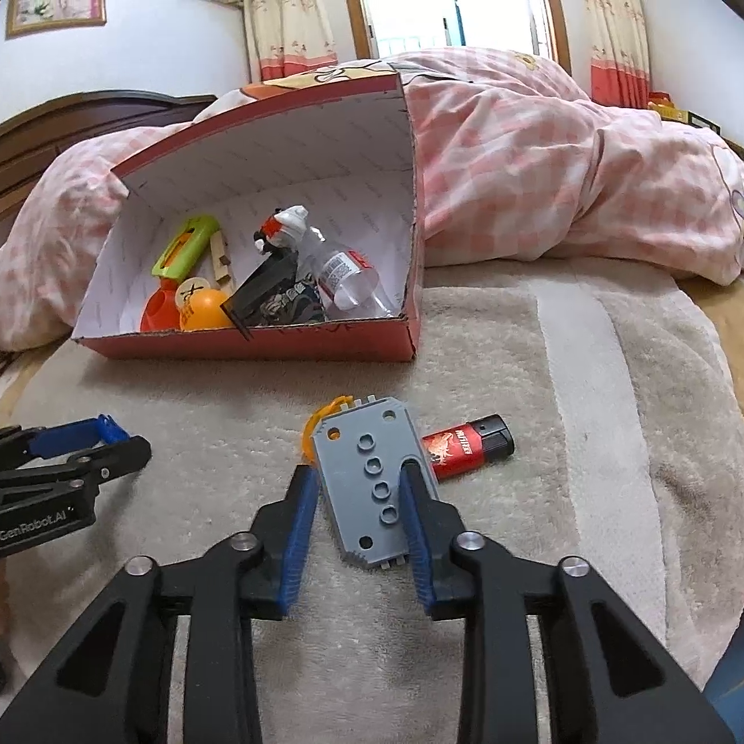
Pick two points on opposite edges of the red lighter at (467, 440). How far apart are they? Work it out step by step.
True size ≈ 2.0 cm
Endpoints: (462, 424), (477, 469)
Size in pixels = √((477 - 462)² + (469 - 424)²) = 47 px
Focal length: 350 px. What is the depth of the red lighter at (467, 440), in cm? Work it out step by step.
Distance = focal length · true size / size in pixels = 350 · 2.0 / 47 = 14.9 cm
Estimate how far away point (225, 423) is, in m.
0.19
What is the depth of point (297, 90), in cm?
17.3
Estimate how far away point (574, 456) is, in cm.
13.4
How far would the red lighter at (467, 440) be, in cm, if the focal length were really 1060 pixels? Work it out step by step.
Distance = focal length · true size / size in pixels = 1060 · 2.0 / 47 = 45.1 cm
